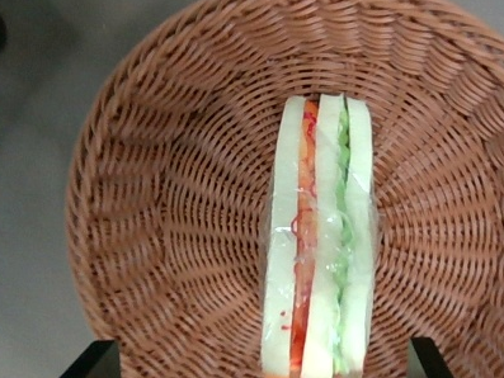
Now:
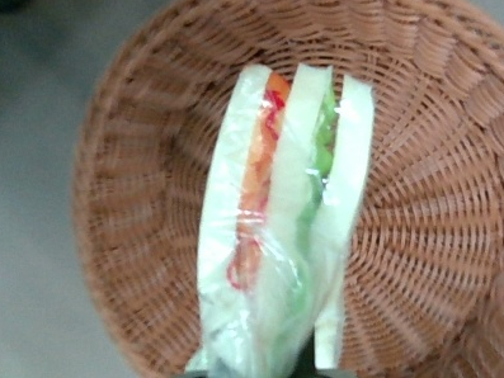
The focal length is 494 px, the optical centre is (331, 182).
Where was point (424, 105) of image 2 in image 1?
[407, 103]
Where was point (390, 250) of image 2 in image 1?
[396, 248]
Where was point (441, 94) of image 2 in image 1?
[421, 90]
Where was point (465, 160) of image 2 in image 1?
[454, 149]
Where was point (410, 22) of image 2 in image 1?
[385, 23]
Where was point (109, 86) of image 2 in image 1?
[97, 127]
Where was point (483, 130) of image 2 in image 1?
[467, 118]
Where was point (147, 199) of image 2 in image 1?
[146, 237]
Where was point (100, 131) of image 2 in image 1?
[92, 173]
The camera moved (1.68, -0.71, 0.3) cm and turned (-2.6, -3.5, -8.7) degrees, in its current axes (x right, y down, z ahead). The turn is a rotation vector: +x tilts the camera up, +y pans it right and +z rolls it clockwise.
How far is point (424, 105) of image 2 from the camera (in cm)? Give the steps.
In image 1: (407, 103)
Lens distortion: small
Without the rotation = (407, 103) rotated by (2.6, 3.5, 8.7) degrees = (452, 94)
Parallax in x = 452 - 424 = 28 px
Pixels from centre = 452 - 331 = 121 px
Depth = (focal length * move right - pixels from centre * move ahead) / parallax = (494 * 1.68 - 121 * 0.3) / 28 = (829.92 - 36.3) / 28 = 793.62 / 28 = 28.3 cm
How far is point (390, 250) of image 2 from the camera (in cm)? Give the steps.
In image 1: (396, 248)
Lens distortion: small
Without the rotation = (396, 248) rotated by (2.6, 3.5, 8.7) degrees = (417, 237)
Parallax in x = 417 - 390 = 27 px
Pixels from centre = 417 - 331 = 86 px
Depth = (focal length * move right - pixels from centre * move ahead) / parallax = (494 * 1.68 - 86 * 0.3) / 27 = (829.92 - 25.8) / 27 = 804.12 / 27 = 29.8 cm
